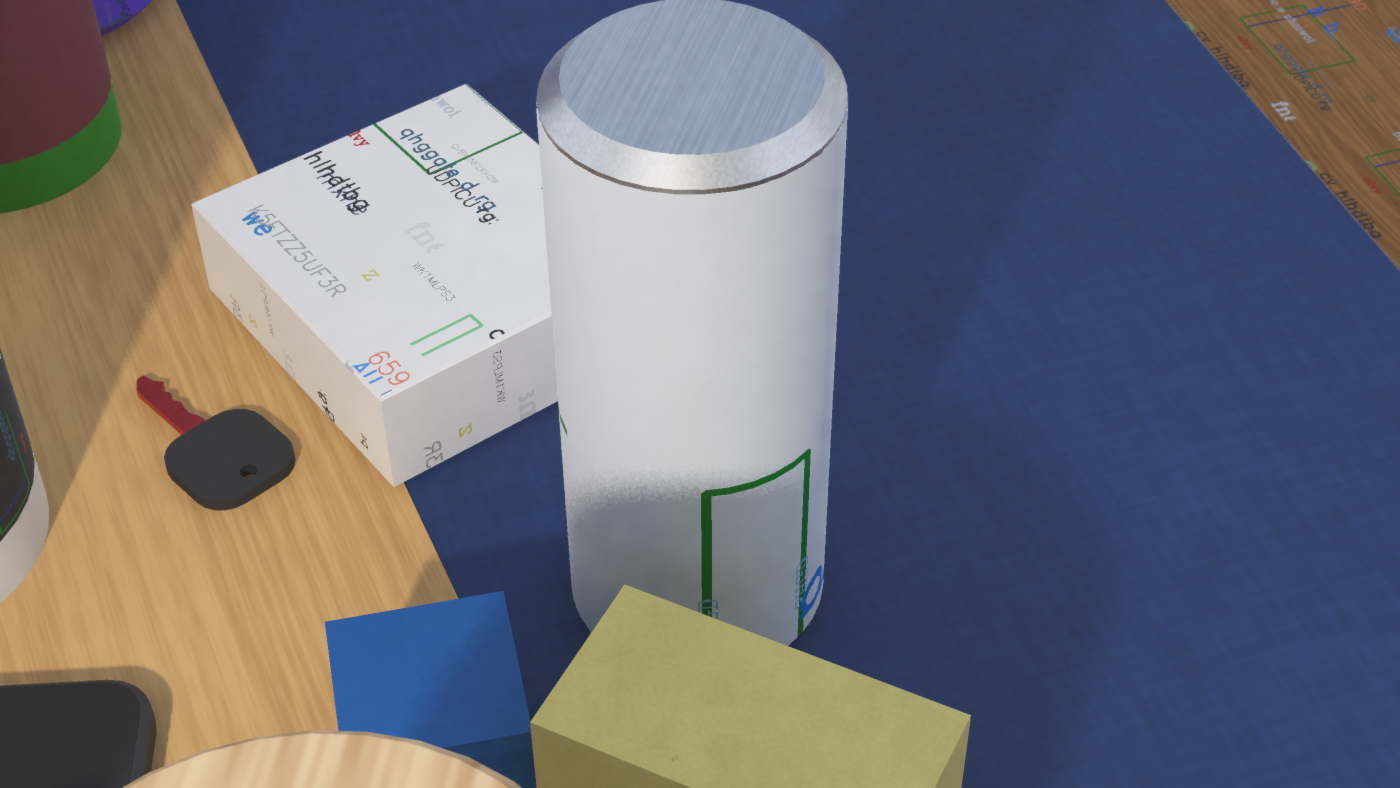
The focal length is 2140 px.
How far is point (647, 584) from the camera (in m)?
0.41
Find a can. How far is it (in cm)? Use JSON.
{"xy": [695, 306], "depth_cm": 36.3}
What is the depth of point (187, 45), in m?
0.60
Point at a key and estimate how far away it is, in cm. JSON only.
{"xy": [220, 451], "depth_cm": 48.0}
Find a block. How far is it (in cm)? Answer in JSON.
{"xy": [437, 680], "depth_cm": 39.4}
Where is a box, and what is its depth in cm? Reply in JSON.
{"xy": [398, 278], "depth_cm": 48.5}
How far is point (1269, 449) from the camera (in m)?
0.48
